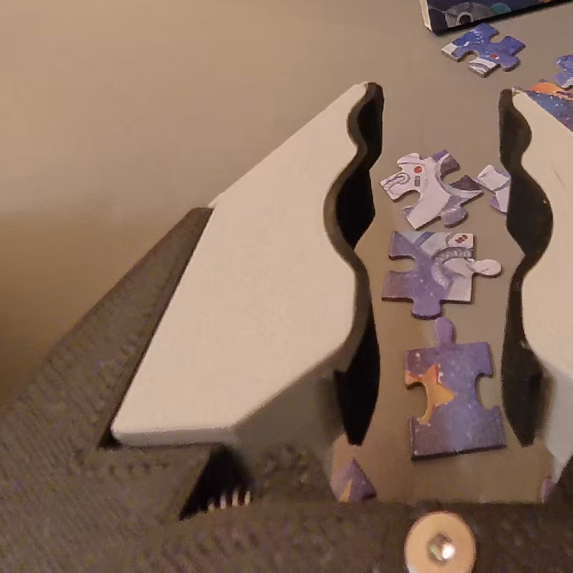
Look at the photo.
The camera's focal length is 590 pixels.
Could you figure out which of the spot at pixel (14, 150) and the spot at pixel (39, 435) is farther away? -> the spot at pixel (14, 150)
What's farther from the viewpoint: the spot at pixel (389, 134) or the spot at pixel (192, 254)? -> the spot at pixel (389, 134)
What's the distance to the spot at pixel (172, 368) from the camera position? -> 0.080 m
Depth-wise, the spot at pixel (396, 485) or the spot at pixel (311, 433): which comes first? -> the spot at pixel (311, 433)
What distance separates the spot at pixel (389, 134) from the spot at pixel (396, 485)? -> 0.134 m
